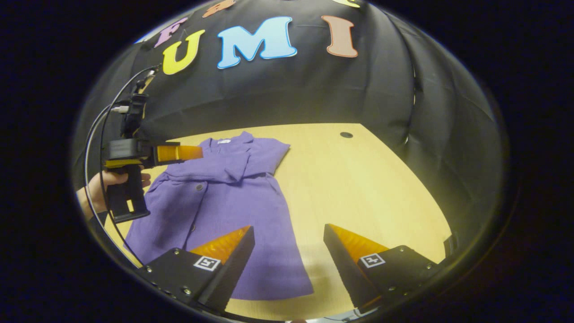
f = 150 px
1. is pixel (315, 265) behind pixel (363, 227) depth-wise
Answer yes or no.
no
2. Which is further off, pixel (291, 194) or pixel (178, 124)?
pixel (178, 124)
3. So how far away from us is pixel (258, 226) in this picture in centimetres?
about 23.4 centimetres
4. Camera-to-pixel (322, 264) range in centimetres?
about 17.2 centimetres
